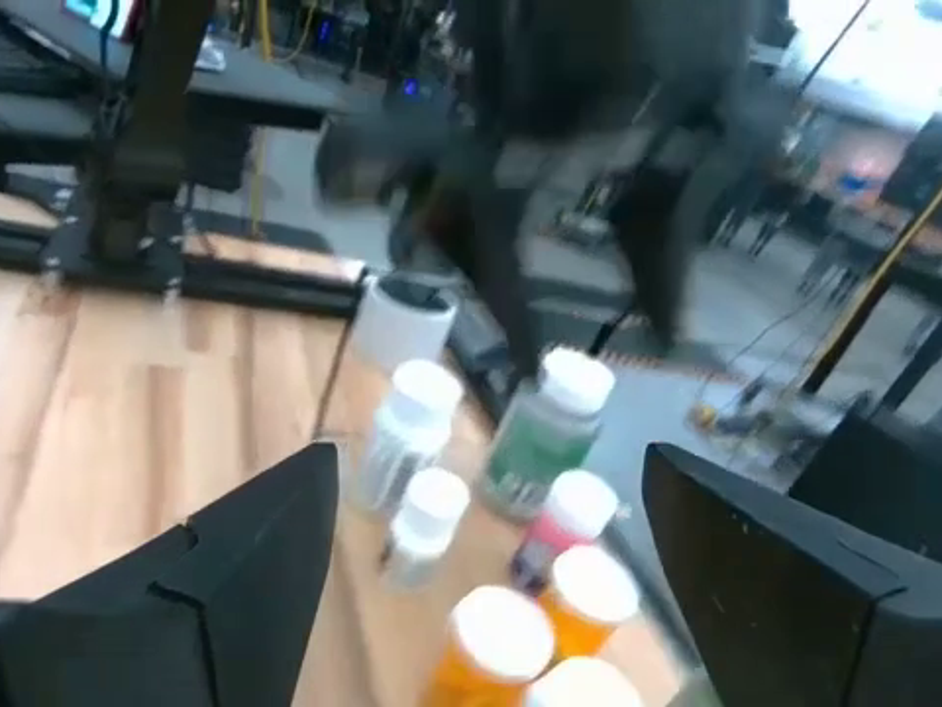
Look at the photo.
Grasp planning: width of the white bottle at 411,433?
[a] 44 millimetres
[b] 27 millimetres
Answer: [a]
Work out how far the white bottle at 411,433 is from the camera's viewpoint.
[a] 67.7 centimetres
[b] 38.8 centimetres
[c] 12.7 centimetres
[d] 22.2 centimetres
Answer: [b]
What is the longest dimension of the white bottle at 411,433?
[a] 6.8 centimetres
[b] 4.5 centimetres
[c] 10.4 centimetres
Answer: [c]
